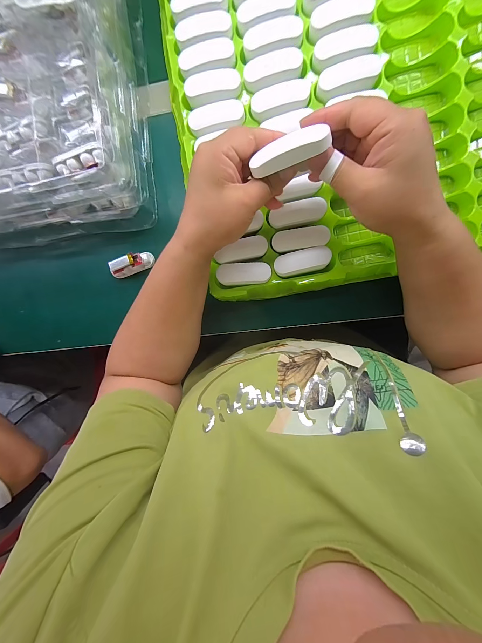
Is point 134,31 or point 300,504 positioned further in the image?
point 134,31

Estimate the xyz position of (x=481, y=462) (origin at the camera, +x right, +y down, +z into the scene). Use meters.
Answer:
(0.162, 0.095, 0.167)

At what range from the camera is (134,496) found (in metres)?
0.174

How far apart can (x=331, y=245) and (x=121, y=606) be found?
33.7 cm

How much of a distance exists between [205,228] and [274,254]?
0.112m

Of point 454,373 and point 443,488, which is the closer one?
point 443,488

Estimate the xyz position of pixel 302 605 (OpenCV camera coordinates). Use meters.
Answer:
(0.034, 0.158, 0.138)

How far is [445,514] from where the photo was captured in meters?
0.146

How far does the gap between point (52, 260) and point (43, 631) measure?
0.414 metres

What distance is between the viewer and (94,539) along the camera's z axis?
147 millimetres

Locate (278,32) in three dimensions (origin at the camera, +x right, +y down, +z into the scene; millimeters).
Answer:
(41, -316, 271)

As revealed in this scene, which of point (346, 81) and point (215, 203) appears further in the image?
point (346, 81)

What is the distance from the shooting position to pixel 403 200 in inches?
7.52

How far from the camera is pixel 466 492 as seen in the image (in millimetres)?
147

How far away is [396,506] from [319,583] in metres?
0.065

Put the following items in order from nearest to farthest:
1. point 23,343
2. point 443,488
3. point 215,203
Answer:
point 443,488
point 215,203
point 23,343

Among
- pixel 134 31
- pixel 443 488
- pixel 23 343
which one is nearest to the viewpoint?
pixel 443 488

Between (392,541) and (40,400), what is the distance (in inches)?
24.33

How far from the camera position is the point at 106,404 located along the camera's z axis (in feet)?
0.852

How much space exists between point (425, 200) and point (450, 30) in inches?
9.38

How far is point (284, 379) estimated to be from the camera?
9.72 inches

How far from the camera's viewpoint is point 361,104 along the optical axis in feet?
0.601

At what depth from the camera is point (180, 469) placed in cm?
18.5
